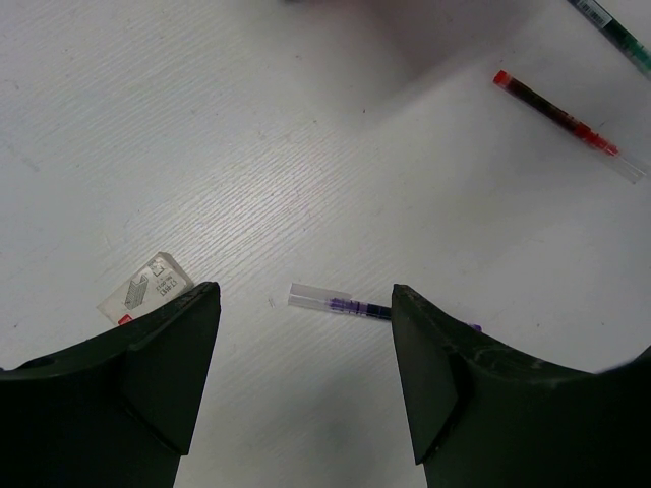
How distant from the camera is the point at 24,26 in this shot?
0.289 m

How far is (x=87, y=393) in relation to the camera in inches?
2.61

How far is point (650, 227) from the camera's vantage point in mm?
316

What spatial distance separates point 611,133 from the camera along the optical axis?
32.2 cm

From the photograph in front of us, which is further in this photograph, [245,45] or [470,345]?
[245,45]

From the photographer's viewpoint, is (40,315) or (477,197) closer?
(40,315)

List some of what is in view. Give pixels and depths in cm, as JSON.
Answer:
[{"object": "tiny whitish block", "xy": [143, 290], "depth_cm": 26.2}, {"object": "dark blue pen", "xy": [346, 303], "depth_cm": 28.4}]

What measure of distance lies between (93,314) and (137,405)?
221mm

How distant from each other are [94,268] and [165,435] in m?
0.214

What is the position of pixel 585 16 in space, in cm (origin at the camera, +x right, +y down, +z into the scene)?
(22.5, -19.4, 33.2)

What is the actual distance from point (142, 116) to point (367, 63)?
0.574 feet

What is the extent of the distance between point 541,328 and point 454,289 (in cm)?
7.4

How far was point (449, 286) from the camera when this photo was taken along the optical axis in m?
0.297

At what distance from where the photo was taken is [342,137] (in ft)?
0.991

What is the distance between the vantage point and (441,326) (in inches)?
3.92

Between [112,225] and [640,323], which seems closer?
[112,225]

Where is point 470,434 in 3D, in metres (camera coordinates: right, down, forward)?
(0.027, 0.033, 0.071)

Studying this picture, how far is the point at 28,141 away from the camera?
0.281 m
